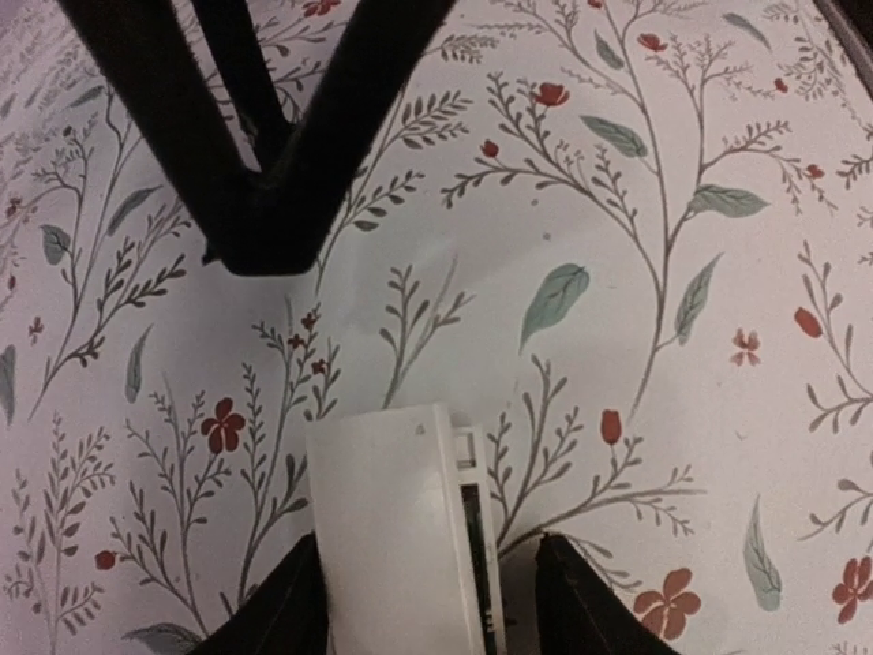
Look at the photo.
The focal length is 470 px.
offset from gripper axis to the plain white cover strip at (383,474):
Left by 1 cm, up by 3 cm
